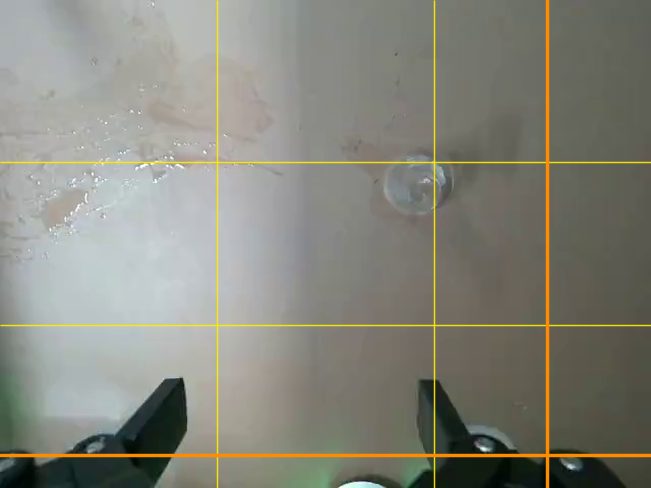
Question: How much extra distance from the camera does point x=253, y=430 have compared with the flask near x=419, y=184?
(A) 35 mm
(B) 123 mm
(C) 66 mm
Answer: B

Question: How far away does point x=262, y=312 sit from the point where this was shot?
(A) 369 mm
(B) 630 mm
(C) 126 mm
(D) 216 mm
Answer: B

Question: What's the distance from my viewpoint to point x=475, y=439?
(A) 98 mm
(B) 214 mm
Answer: A

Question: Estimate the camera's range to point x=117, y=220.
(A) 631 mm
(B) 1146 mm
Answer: A

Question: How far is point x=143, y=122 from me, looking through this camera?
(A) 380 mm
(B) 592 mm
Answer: B

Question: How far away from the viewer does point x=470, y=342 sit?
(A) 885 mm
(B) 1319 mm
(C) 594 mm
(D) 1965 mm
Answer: C

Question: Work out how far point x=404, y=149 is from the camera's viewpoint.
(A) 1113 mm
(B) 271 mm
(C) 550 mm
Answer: C

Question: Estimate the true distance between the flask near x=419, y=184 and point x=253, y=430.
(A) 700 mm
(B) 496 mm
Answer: B

